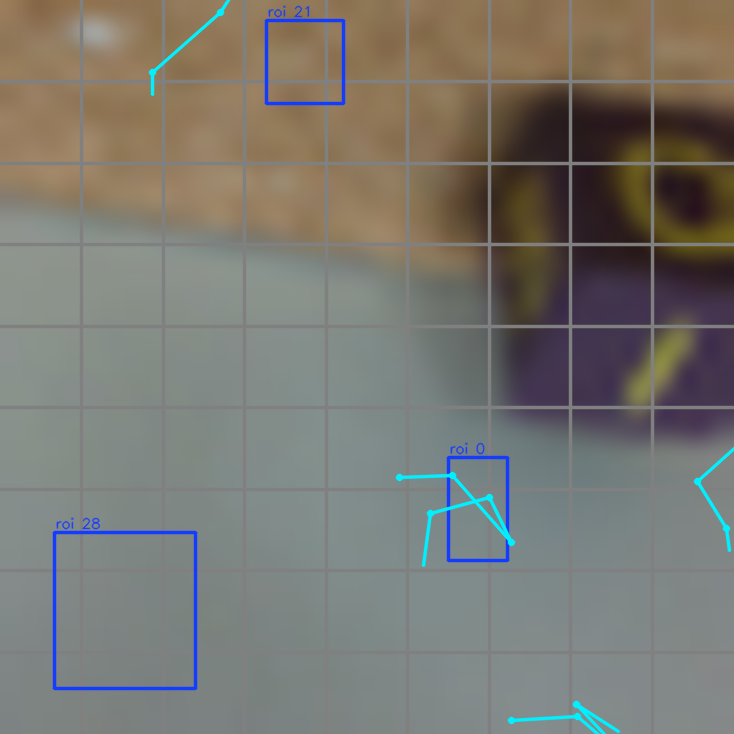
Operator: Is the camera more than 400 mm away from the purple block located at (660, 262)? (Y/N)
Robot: N
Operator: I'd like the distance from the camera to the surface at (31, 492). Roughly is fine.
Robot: ~310 mm
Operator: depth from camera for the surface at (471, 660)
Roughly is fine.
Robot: ~318 mm
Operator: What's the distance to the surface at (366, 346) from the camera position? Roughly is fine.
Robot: ~344 mm
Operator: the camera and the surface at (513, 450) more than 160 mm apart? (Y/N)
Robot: Y
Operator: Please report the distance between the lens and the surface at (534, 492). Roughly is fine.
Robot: ~338 mm
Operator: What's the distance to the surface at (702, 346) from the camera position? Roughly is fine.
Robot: ~319 mm
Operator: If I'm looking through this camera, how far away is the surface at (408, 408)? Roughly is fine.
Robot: ~339 mm
